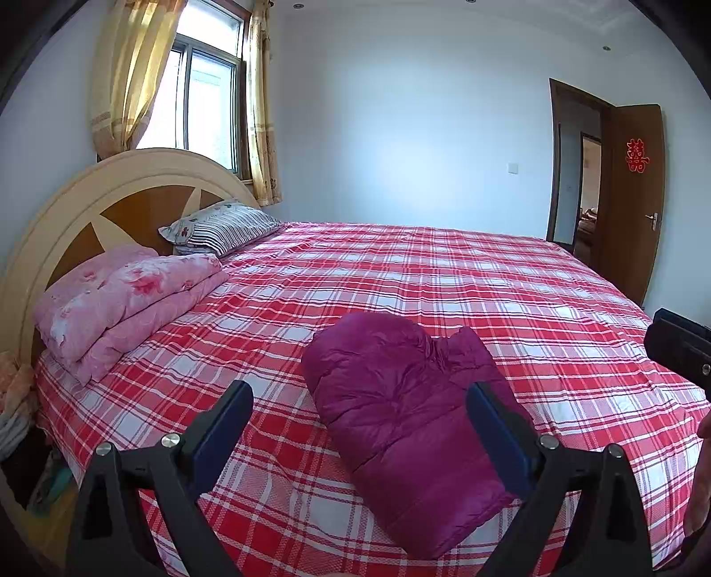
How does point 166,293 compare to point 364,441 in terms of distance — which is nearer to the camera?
point 364,441

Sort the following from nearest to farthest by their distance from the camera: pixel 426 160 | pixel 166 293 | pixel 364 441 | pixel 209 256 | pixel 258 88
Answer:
pixel 364 441 < pixel 166 293 < pixel 209 256 < pixel 258 88 < pixel 426 160

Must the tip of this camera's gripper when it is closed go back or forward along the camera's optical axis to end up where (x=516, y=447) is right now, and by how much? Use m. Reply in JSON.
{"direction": "back", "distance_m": 0.065}

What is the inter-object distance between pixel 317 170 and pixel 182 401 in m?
2.31

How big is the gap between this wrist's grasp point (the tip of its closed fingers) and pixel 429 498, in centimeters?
15.7

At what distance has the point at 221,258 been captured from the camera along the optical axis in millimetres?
1035

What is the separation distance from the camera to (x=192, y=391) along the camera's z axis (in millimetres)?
369

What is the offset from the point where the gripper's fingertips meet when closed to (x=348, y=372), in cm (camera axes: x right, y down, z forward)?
(-1.2, 4.4, 18.5)

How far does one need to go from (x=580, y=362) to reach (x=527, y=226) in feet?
7.31

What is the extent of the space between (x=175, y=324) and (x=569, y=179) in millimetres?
4841

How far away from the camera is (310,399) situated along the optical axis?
0.38 meters

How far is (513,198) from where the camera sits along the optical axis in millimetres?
2044

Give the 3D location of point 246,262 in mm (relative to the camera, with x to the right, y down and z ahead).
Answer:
(-411, -155, 938)

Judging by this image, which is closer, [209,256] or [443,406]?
[443,406]

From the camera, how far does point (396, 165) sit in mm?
2107

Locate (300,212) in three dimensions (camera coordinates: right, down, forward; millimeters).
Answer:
(-542, -867, 2423)

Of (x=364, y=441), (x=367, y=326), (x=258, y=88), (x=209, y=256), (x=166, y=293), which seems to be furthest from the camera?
(x=258, y=88)

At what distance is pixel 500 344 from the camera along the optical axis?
491mm

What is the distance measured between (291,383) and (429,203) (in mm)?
2187

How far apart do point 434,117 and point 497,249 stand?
5.008ft

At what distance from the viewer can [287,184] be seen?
7.588 ft

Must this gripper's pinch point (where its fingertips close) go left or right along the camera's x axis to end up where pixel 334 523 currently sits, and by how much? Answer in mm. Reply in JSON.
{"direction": "left", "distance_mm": 25}

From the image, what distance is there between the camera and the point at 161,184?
2.951 feet

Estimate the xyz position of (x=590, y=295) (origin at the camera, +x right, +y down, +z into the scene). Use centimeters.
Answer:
(77.3, -3.2, 66.6)

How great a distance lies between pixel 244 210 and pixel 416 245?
35.40 inches

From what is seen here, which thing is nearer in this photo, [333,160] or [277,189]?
[277,189]

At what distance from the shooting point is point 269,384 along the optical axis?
0.41m
